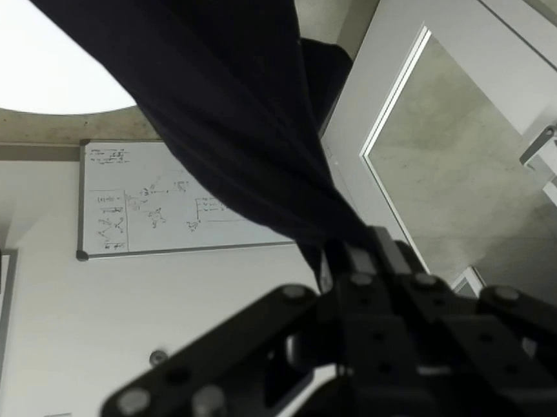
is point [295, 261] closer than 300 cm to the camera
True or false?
True
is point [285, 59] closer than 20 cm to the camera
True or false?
True
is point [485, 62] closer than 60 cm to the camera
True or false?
False
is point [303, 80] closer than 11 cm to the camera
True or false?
False
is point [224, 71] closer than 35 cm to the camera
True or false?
True
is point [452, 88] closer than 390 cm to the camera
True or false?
True
